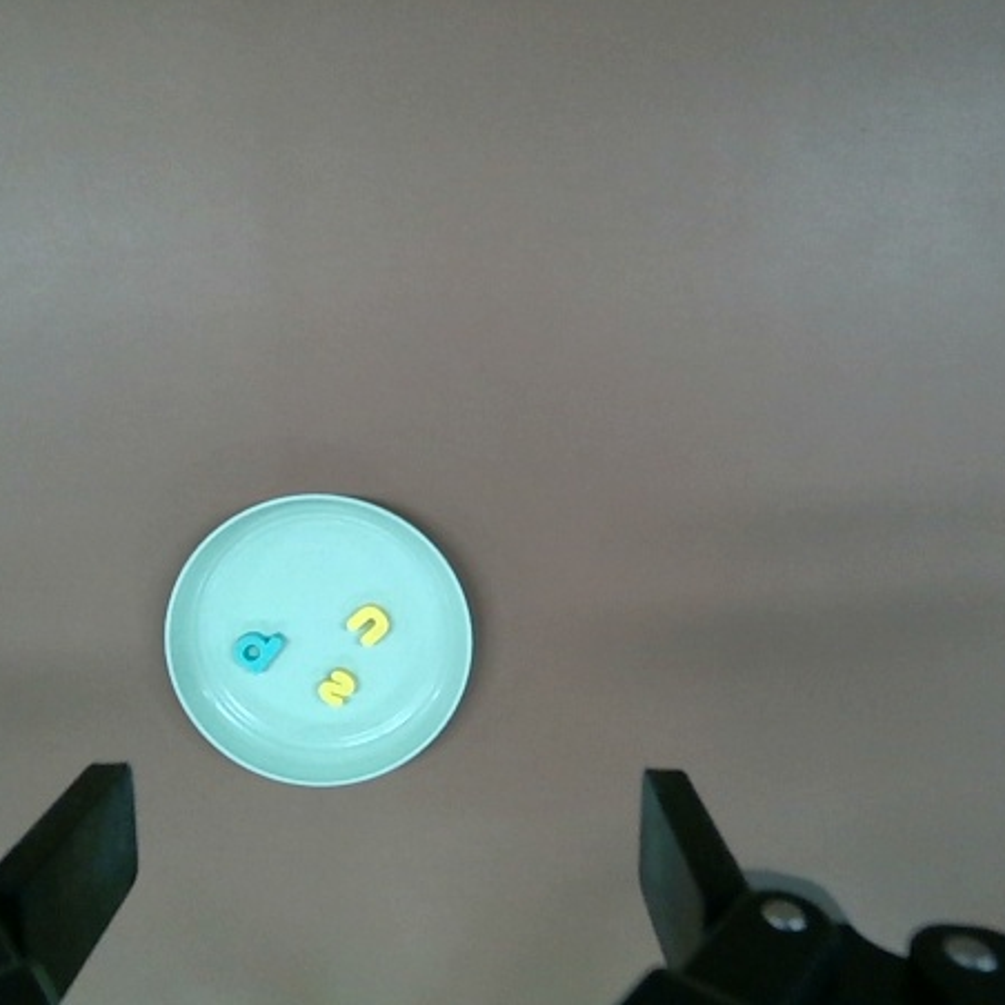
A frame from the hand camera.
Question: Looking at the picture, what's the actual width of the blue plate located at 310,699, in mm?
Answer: about 197 millimeters

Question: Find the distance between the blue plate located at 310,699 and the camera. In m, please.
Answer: about 0.583 meters

